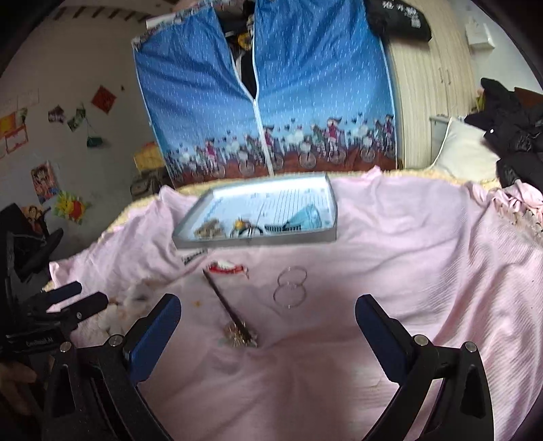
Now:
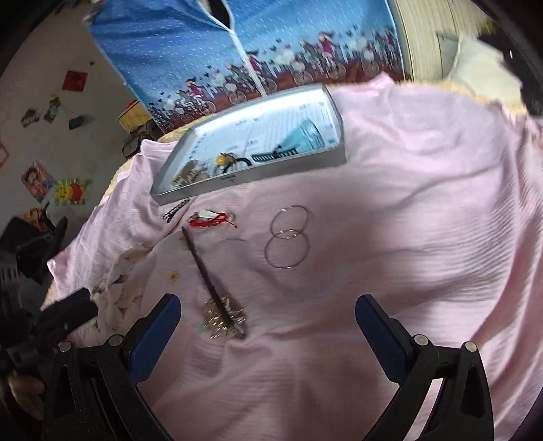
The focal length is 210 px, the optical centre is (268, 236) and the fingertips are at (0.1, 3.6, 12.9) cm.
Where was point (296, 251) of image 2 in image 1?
[296, 297]
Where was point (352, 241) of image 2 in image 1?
[336, 292]
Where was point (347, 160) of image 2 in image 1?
[337, 238]
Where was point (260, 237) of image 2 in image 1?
[269, 286]
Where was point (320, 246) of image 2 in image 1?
[313, 294]
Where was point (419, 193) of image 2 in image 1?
[387, 262]
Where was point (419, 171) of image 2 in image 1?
[389, 247]
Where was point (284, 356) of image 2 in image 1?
[287, 362]
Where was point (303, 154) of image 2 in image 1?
[305, 231]
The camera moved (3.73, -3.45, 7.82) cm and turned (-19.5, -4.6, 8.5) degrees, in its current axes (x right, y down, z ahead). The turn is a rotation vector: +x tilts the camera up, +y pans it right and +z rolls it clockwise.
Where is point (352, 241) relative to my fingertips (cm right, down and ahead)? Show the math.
Same point in image 1: (336, 292)
Lens distortion: too large to triangulate
Depth ≈ 17.6 cm
Right of the camera ≈ 7.5 cm
Down from the camera ≈ 0.4 cm
From the fingertips = (right, down, depth) − fingertips = (7.5, 0.4, 17.6) − (0.1, 3.6, 12.9) = (7.4, -3.2, 4.7) cm
Between the fingers? no
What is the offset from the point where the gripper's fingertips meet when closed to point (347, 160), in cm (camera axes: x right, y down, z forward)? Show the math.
Same point in image 1: (337, 238)
Lens distortion: too large to triangulate
Depth ≈ 24.6 cm
Right of the camera ≈ 10.3 cm
Down from the camera ≈ -10.0 cm
From the fingertips = (right, down, depth) − fingertips = (10.3, -10.0, 24.6) − (0.1, 3.6, 12.9) = (10.2, -13.6, 11.7) cm
Between the fingers? no
